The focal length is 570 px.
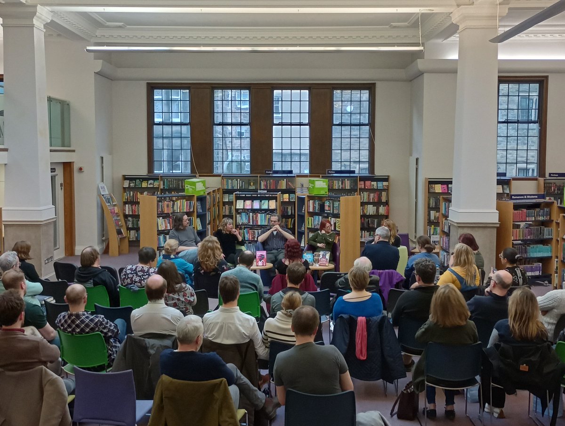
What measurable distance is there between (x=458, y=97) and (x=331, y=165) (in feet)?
18.8

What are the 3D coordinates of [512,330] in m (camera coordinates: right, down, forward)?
(1.70, 0.87, 4.22)

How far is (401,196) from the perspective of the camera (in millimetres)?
14773

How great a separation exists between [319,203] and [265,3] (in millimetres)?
4005

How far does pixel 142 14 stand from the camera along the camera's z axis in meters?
12.1

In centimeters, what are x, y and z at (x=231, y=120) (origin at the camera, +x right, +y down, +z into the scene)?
(-133, -243, 1504)

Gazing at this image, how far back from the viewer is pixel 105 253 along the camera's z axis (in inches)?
538

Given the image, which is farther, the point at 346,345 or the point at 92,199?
the point at 92,199

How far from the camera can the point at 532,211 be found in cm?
1023

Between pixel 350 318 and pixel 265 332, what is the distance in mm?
790

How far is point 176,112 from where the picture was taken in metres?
15.0

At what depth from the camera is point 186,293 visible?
5.32 meters

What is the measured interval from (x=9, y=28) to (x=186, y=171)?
632 cm

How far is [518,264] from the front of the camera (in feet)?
21.2

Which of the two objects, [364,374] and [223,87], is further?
[223,87]

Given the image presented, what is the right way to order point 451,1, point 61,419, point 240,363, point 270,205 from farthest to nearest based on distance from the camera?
point 270,205
point 451,1
point 240,363
point 61,419

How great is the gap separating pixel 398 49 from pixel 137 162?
7.94m

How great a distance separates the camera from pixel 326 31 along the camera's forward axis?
13406mm

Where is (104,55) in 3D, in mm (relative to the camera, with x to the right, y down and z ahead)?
(-4311, -3808, 13883)

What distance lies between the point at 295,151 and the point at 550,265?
7.05 meters

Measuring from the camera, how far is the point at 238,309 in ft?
14.3

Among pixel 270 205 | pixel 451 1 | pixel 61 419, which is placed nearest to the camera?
pixel 61 419
